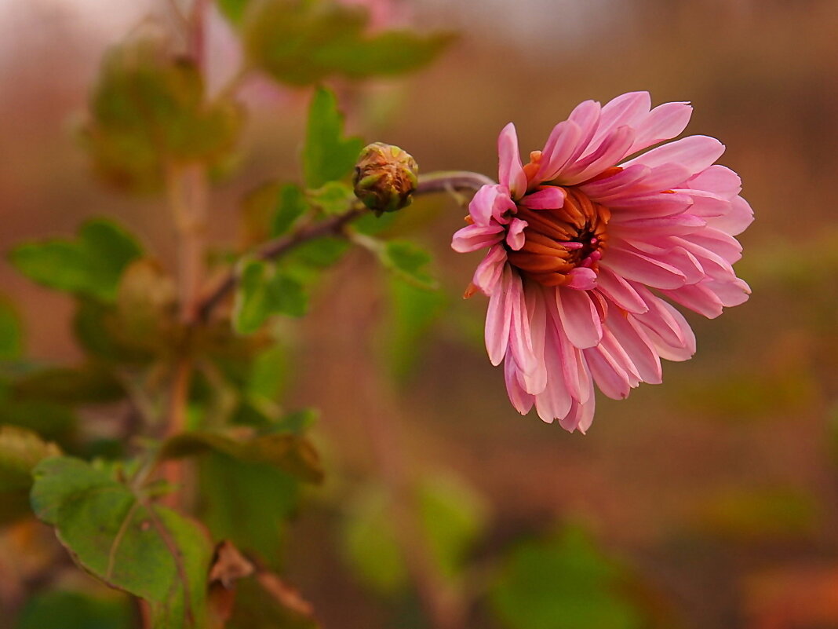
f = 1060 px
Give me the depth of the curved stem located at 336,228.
0.170 metres

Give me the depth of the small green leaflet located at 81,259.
0.211 metres

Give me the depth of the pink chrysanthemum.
0.167 metres

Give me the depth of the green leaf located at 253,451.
0.177 metres

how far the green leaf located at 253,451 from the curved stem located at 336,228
0.040 metres

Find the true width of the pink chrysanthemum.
0.052 metres

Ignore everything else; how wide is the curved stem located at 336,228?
0.003 metres

